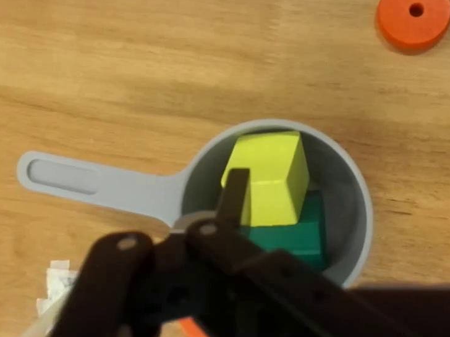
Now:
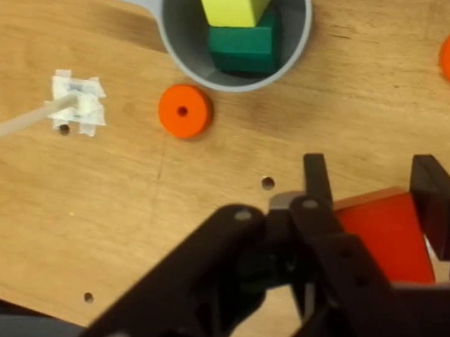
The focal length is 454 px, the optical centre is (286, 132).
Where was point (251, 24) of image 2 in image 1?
[292, 221]
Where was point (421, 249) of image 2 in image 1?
moved
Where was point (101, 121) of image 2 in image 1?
hidden
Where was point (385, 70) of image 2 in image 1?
out of view
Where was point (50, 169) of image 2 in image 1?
out of view
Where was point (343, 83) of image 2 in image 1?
[407, 269]
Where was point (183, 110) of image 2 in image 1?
hidden
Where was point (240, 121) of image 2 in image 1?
hidden
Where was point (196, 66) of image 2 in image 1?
hidden
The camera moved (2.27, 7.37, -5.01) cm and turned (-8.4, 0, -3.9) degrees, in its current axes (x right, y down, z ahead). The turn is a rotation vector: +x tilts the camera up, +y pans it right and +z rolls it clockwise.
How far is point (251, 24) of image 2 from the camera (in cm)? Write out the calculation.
Same point in image 1: (292, 221)
Lens distortion: small
Without the rotation = (292, 221) rotated by (8.4, 0, 3.9) degrees = (288, 154)
Shift in y = 154 − 24 = 130 px
Pixels from centre = 154 − 132 = 22 px
Depth = (focal length × move down − pixels from centre × move ahead) ÷ shift = (454 × 7.37 − 22 × (-5.01)) ÷ 130 = (3345.98 − (-110.22)) ÷ 130 = 3456.2 ÷ 130 = 26.6 cm
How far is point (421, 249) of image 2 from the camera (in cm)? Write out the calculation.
Same point in image 1: it moved, so can't triangulate
Depth ≈ 15.5 cm
